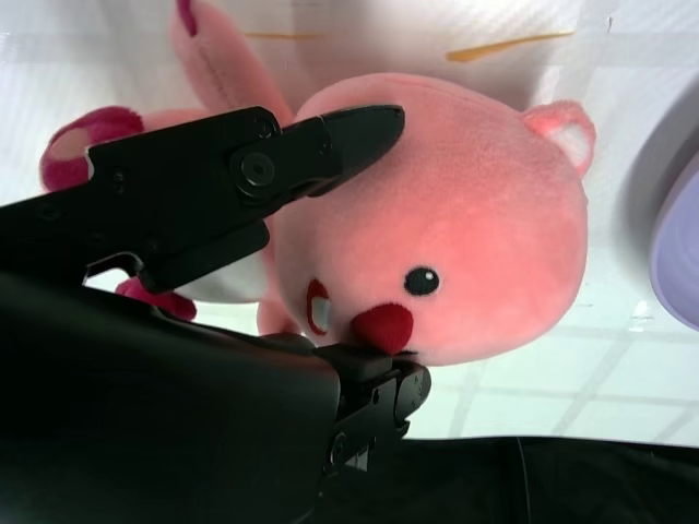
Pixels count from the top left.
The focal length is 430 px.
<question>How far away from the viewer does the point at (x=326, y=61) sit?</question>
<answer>Around 6.6 inches</answer>
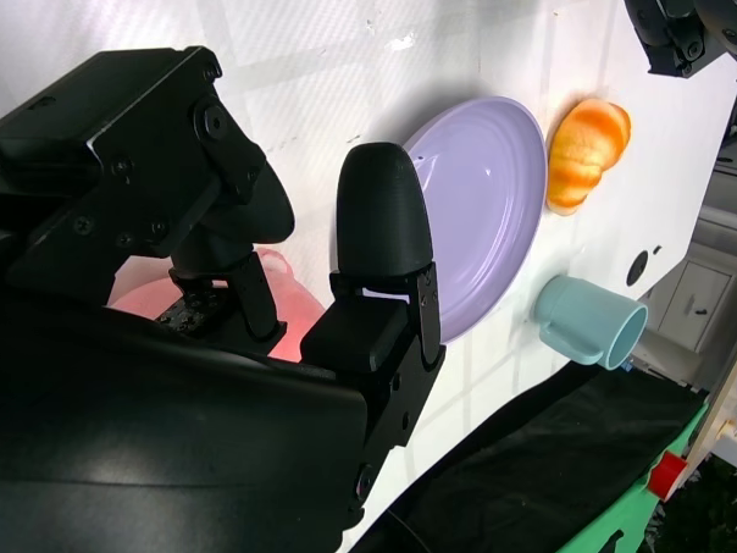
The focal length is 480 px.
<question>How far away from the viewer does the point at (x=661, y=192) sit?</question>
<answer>Around 25.6 inches</answer>
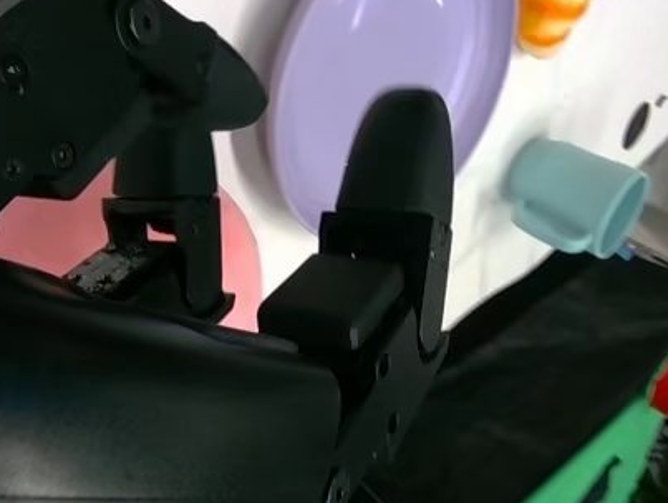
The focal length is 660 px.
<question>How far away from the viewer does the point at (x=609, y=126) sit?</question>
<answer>Around 26.4 inches</answer>
